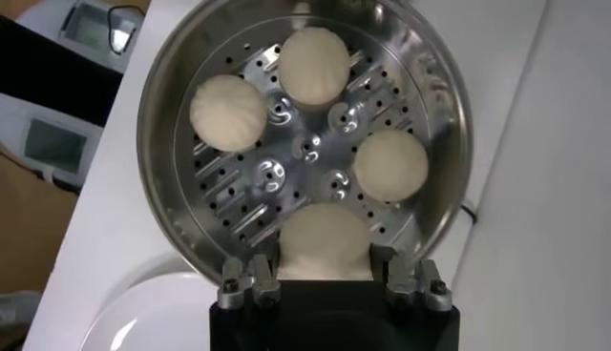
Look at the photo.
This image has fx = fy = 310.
Is the spot at pixel column 565, row 114 in excess of 570 millimeters from the lens?
(a) Yes
(b) No
b
Measure the straight-line distance from the spot at pixel column 281, row 189 to the spot at pixel column 56, row 262.
(a) 836 millimeters
(b) 387 millimeters
b
Could you estimate how much farther the spot at pixel column 98, row 188 is from the camera than the spot at pixel column 414, row 214?
(a) 249 millimeters
(b) 71 millimeters
(c) 133 millimeters
c
So how far is the spot at pixel column 186, row 149 from the spot at pixel column 474, row 234?
(a) 786 millimeters
(b) 455 millimeters
(c) 264 millimeters
(d) 1356 millimeters
b
Need depth of the spot at pixel column 281, row 189 from the camera.
(a) 237 millimeters
(b) 166 millimeters
(c) 116 millimeters
(d) 340 millimeters
d
Who's closer to the camera, the spot at pixel column 474, row 234 or the spot at pixel column 186, row 149?
(a) the spot at pixel column 474, row 234
(b) the spot at pixel column 186, row 149
b
Next, the distance between the spot at pixel column 98, row 188 and the spot at pixel column 414, row 214.
(a) 842 millimeters
(b) 452 millimeters
b
What's the range from the camera to the spot at pixel column 56, row 262?
(a) 464 millimeters
(b) 814 millimeters
a
